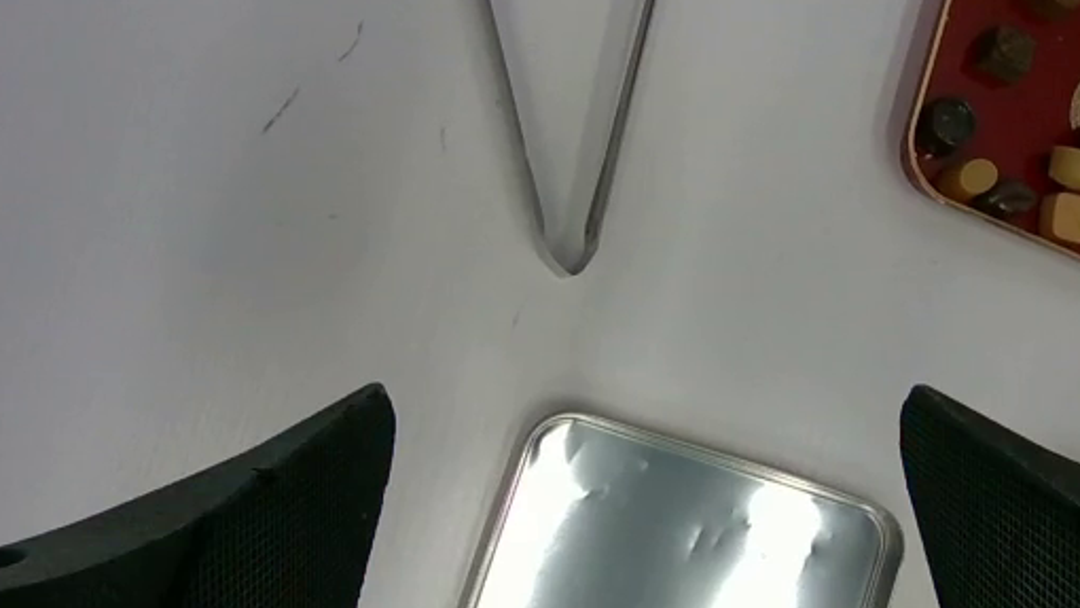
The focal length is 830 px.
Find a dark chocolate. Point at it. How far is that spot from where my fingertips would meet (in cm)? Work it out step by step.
Where the fingertips would meet: at (645, 415), depth ≈ 14.9 cm
Dark chocolate: at (947, 123), depth ≈ 39.4 cm
Forward = object depth - fingertip depth = 39.4 - 14.9 = 24.5 cm
Right of the fingertips ≈ 13.8 cm
Down from the fingertips ≈ -10.8 cm
Straight-line distance = √(forward² + right² + down²) = √(24.5² + 13.8² + (-10.8)²) = 30.1 cm
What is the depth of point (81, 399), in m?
0.314
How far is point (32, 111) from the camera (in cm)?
31.5
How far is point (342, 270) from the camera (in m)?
0.340
